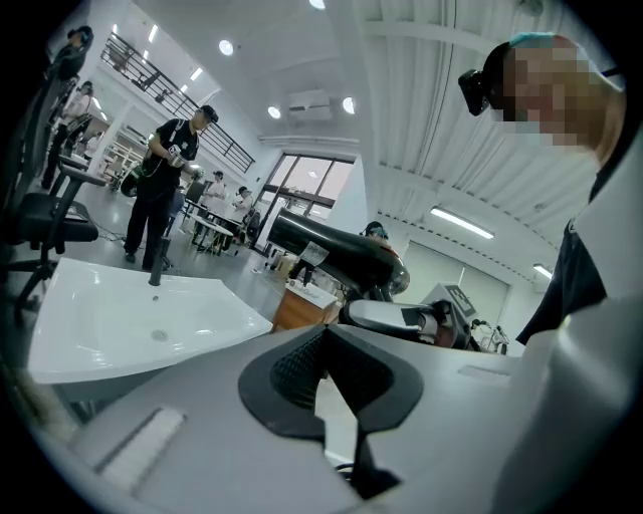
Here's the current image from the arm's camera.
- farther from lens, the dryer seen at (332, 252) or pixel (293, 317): Pixel (293, 317)
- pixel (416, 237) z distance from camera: 347 centimetres
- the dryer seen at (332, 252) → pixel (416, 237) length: 403 centimetres
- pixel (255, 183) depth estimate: 542 centimetres
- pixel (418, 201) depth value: 251 centimetres
